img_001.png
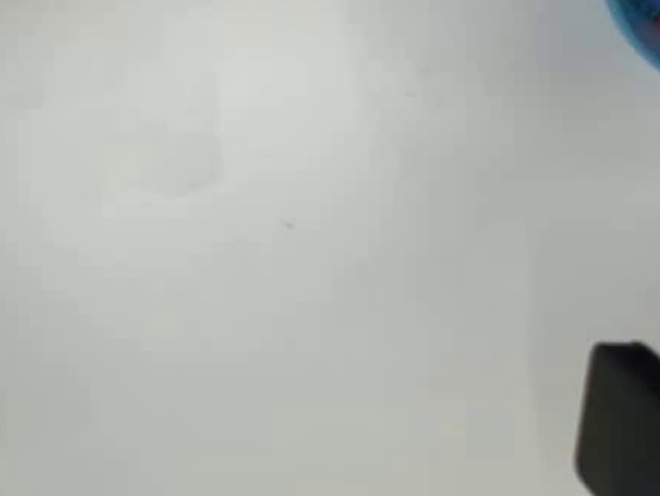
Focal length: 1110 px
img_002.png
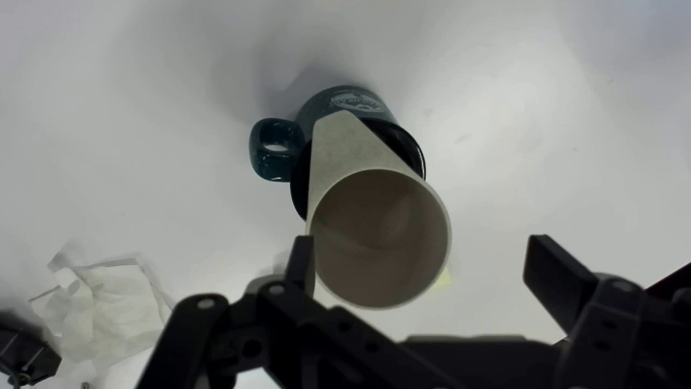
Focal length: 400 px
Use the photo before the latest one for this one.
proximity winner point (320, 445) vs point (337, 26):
point (337, 26)
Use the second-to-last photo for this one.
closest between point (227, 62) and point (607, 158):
point (227, 62)
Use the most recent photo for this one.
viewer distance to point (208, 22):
305 mm
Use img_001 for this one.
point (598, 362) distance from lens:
168 mm
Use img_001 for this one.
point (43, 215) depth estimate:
436 mm
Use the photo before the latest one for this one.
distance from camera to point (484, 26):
441 mm
